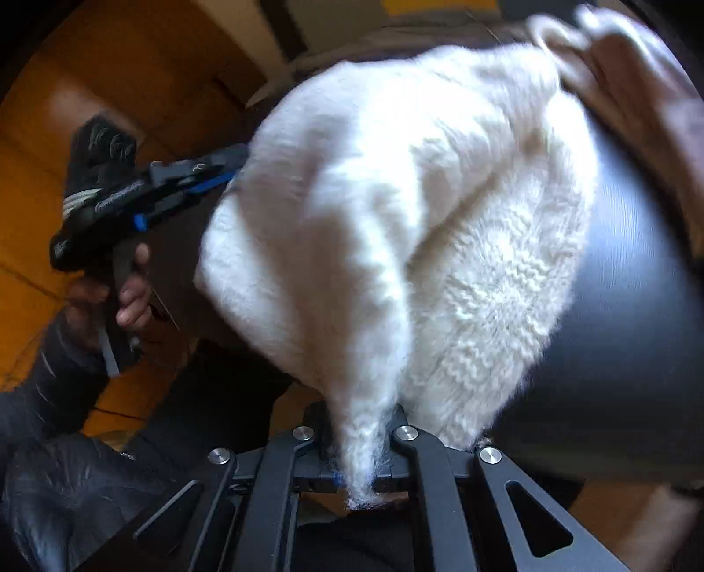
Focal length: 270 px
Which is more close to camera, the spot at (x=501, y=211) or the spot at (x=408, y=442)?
The spot at (x=408, y=442).
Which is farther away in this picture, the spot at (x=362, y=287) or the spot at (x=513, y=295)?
The spot at (x=513, y=295).
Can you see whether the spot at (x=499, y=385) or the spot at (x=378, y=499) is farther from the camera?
The spot at (x=499, y=385).
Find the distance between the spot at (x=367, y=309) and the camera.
About 0.08 metres.
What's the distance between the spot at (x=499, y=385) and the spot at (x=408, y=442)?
About 0.05 metres.
